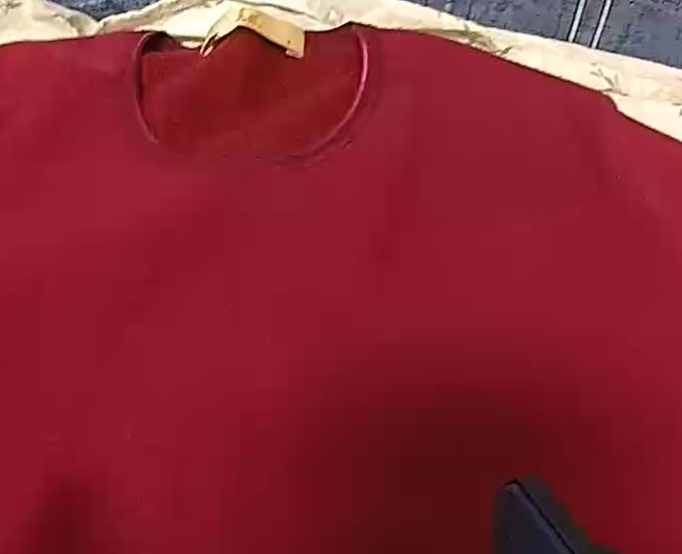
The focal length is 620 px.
[INFO] d(point 278,277, point 298,446) (centimeters): 5
[INFO] d(point 655,401, point 361,2) (centimeters): 22
[INFO] d(point 527,229, point 334,381) (centimeters): 8
[INFO] point 298,446 camera distance (centimeters): 14
